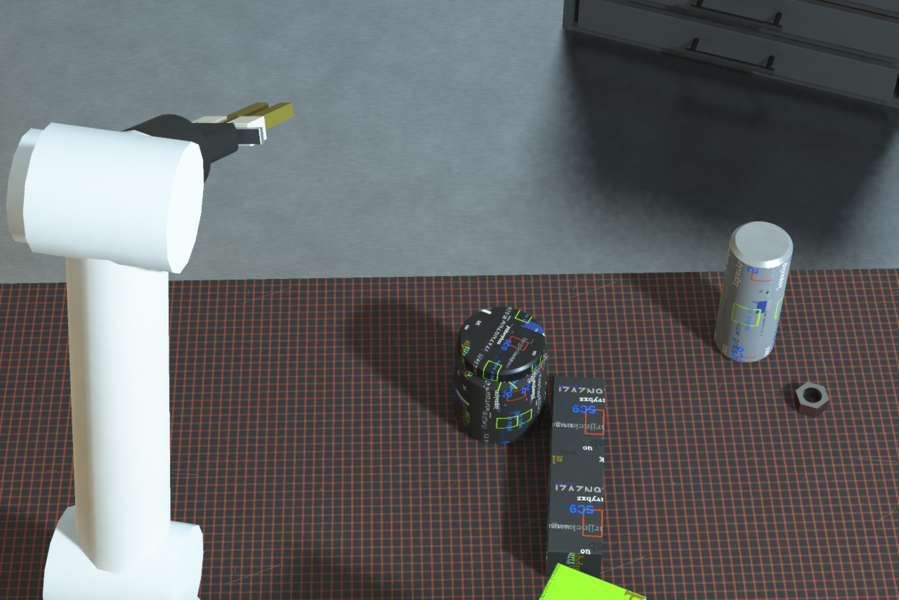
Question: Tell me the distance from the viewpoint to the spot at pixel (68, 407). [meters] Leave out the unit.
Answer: 1.77

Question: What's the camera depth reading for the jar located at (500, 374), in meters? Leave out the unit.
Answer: 1.68

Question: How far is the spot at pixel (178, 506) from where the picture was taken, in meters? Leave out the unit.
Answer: 1.71

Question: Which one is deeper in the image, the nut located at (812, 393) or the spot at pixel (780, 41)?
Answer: spot at pixel (780, 41)

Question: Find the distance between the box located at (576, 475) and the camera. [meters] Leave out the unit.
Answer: 1.68

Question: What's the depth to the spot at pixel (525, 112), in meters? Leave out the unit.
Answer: 2.97

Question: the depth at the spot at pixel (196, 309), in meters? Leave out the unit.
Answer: 1.85

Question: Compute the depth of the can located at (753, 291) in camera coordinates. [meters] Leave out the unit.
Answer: 1.73

